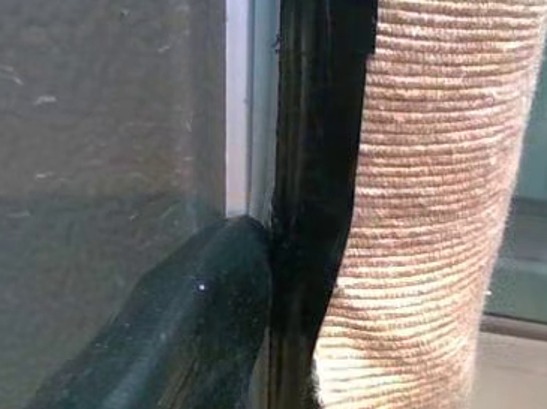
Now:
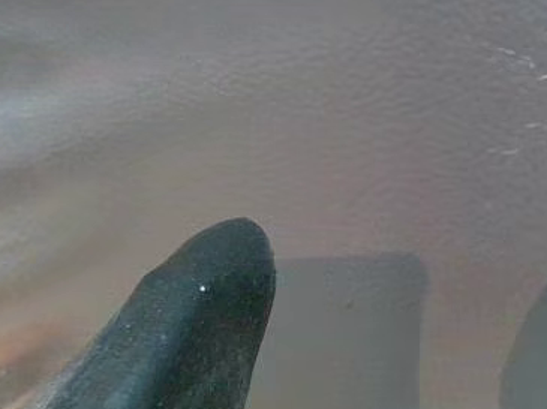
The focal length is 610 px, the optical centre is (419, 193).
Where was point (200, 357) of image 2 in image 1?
on the gripper
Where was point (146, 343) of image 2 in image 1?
on the gripper
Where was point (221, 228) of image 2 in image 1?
on the gripper
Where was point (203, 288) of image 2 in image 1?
on the gripper
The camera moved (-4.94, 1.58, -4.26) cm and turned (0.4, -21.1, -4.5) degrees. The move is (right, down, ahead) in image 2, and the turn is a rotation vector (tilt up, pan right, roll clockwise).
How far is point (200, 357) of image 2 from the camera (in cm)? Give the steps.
In image 1: it moves with the camera, so can't triangulate
Depth: about 7.0 cm
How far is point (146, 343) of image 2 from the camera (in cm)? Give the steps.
In image 1: it moves with the camera, so can't triangulate
Depth: about 6.4 cm
